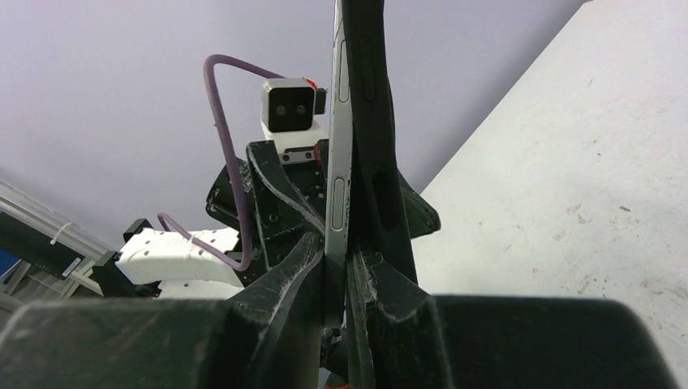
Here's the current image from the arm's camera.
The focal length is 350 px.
Looking at this photo, what's the depth of point (594, 185)?
Answer:
40.8 cm
how far apart point (384, 220) and point (594, 185)
Answer:
40.4 cm
How far into the scene is point (95, 318), counting from the camera?
Answer:
3.2 cm
Depth check: which is nearer the camera, point (337, 193) or point (307, 174)?
Answer:
Point (337, 193)
